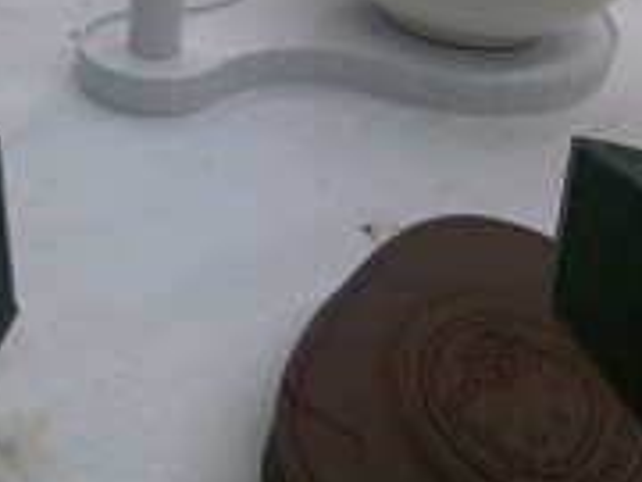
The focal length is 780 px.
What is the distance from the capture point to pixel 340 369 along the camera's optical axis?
0.552 ft

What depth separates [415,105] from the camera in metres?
0.311

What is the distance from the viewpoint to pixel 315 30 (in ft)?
1.042

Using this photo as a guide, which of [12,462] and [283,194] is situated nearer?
[12,462]

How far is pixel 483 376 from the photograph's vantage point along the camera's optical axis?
17.4 centimetres

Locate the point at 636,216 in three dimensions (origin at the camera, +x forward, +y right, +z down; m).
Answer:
(0.097, 0.037, -0.003)

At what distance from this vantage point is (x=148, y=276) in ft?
0.708

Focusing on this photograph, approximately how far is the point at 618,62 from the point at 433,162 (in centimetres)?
14.2

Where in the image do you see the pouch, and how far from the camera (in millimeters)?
(454,448), 160 millimeters

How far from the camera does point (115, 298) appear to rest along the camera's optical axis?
0.207 meters

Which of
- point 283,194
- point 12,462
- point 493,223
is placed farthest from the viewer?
point 283,194

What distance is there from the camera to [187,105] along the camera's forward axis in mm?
278

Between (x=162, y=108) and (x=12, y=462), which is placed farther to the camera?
(x=162, y=108)

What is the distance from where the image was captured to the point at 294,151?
274 mm

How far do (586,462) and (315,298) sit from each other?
3.32 inches

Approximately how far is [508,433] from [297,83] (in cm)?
18.2

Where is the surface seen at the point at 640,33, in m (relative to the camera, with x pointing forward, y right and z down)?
(0.400, 0.156, -0.103)

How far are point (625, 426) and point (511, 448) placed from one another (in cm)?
2.6
